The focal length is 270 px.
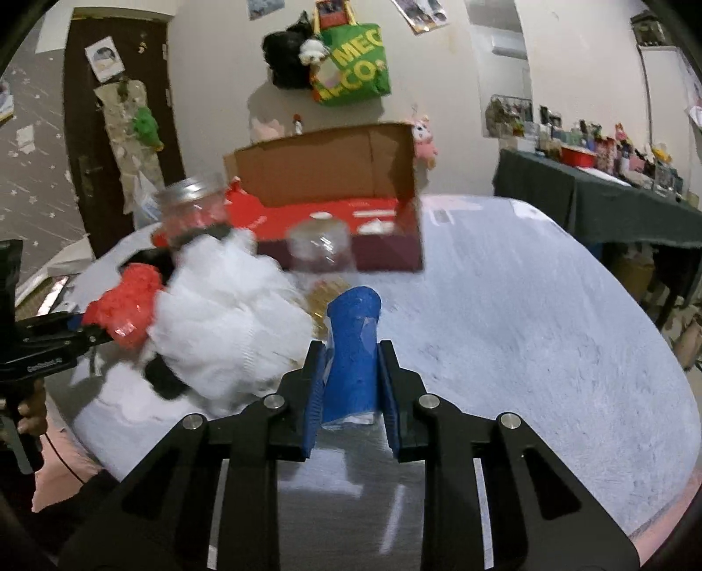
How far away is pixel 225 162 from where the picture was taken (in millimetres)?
464

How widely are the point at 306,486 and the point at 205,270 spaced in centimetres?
12.0

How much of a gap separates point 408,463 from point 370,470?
1.8 cm

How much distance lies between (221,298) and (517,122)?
145.2cm

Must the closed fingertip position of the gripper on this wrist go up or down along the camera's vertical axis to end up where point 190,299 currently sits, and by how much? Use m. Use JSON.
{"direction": "up", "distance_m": 0.027}

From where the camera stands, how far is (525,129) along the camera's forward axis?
3.146 feet

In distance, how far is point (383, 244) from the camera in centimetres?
24.1

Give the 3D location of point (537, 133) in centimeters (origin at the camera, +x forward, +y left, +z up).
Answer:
(90.7, -89.3, 69.4)

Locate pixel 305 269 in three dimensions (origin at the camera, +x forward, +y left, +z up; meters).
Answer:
(0.170, 0.027, 0.007)

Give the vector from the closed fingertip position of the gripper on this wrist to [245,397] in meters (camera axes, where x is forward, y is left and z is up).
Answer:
(0.017, 0.064, -0.035)

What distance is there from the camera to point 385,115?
1.12 m

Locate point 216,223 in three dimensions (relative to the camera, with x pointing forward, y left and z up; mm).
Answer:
(178, 97, 41)

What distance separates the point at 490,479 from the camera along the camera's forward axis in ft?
0.16

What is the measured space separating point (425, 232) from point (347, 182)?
0.692ft

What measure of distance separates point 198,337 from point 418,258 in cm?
19.6

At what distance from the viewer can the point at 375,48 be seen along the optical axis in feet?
2.67

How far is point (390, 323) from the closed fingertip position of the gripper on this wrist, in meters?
0.07

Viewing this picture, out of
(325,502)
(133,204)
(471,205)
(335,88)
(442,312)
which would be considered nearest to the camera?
(325,502)

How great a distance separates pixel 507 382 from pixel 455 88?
1.34m

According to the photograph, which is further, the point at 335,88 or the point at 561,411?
the point at 335,88

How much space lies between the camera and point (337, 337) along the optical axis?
11.7 centimetres

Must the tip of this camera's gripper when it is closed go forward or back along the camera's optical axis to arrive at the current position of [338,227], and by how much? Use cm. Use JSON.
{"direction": "forward", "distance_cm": 4.1}

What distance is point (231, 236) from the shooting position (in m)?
0.15

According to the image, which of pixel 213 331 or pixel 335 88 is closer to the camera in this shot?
pixel 213 331

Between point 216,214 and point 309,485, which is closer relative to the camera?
point 309,485

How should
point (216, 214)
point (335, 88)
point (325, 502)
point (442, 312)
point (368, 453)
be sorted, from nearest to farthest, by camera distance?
point (325, 502) < point (368, 453) < point (216, 214) < point (442, 312) < point (335, 88)

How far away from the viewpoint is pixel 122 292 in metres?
0.15
